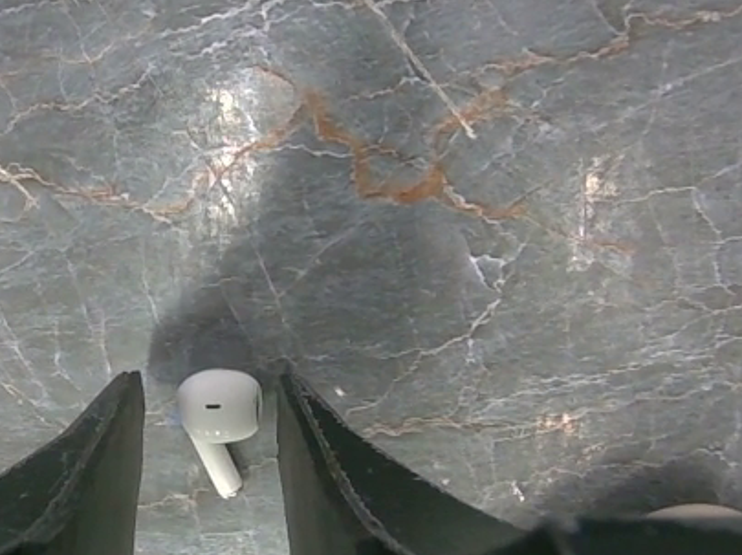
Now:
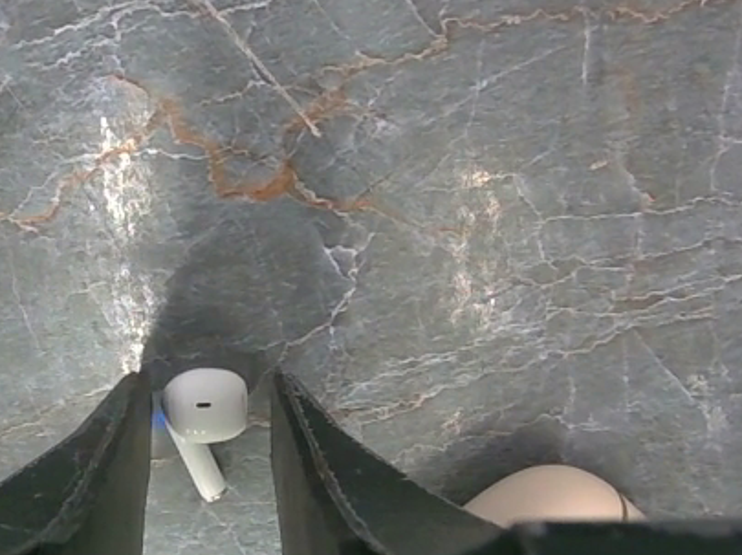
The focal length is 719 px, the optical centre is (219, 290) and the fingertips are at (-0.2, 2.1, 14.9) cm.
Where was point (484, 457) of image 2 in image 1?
[628, 487]
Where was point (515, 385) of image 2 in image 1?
[671, 415]
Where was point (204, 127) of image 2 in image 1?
[350, 124]
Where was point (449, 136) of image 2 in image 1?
[622, 143]
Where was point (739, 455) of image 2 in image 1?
out of view
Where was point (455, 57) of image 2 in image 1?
[637, 57]
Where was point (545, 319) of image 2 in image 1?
[713, 347]
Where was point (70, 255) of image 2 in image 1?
[202, 248]
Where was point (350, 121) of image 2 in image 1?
[510, 124]
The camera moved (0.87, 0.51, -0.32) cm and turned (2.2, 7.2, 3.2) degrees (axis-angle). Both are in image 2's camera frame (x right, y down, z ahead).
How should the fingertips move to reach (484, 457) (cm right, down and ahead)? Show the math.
Same point in image 1: (628, 487)
Lens distortion: small
Corrected for the turn = (628, 487) rotated by (-2.2, -7.2, -3.2) degrees = (530, 484)
Disparity in x = 530 - 484 = 46 px
Pixels from centre = 530 - 219 = 311 px
Depth = (focal length · move right - pixels from centre · move ahead) / disparity = (719 · 0.87 - 311 · (-0.32)) / 46 = (625.53 - (-99.52)) / 46 = 725.05 / 46 = 15.8 cm
Right of the camera = (x - centre x) · depth / focal length = (484 - 219) · 15.8 / 719 = 5.8 cm
Down from the camera = (y - centre y) · depth / focal length = (457 - 290) · 15.8 / 719 = 3.7 cm
Offset = (right, down, depth) - fingertips = (5.8, 3.7, 15.8) - (-0.2, 2.1, 14.9) = (6.0, 1.6, 0.9) cm
Would the fingertips close on that exact spot? no
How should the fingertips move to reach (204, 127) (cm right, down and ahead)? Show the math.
Same point in image 1: (350, 124)
Lens distortion: small
Corrected for the turn = (350, 124) rotated by (-2.2, -7.2, -3.2) degrees = (249, 151)
Disparity in x = 249 - 204 = 45 px
Pixels from centre = 249 - 219 = 30 px
Depth = (focal length · move right - pixels from centre · move ahead) / disparity = (719 · 0.87 - 30 · (-0.32)) / 45 = (625.53 - (-9.6)) / 45 = 635.13 / 45 = 14.1 cm
Right of the camera = (x - centre x) · depth / focal length = (204 - 219) · 14.1 / 719 = -0.3 cm
Down from the camera = (y - centre y) · depth / focal length = (127 - 290) · 14.1 / 719 = -3.2 cm
Offset = (right, down, depth) - fingertips = (-0.3, -3.2, 14.1) - (-0.2, 2.1, 14.9) = (-0.1, -5.3, -0.8) cm
Would the fingertips close on that exact spot? no
